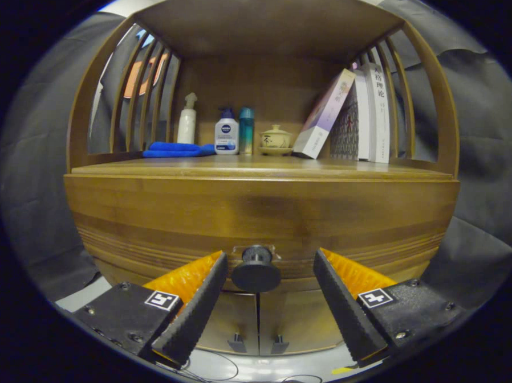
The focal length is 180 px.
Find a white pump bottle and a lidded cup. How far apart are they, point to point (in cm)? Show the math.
White pump bottle: at (187, 120), depth: about 42.0 cm
Lidded cup: at (275, 139), depth: about 41.1 cm
Gap across the image: about 23.8 cm
Depth gap = 42.0 - 41.1 = 0.9 cm
Distance = sqrt(gap across the image^2 + depth gap^2) = sqrt(23.8^2 + 0.9^2) = 23.8 cm
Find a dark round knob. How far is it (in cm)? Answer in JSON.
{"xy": [256, 269], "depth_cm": 11.7}
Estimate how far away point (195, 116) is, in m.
0.44
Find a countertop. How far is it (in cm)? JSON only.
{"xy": [254, 167], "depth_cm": 15.6}
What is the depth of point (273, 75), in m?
0.45
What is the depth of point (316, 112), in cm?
37.3
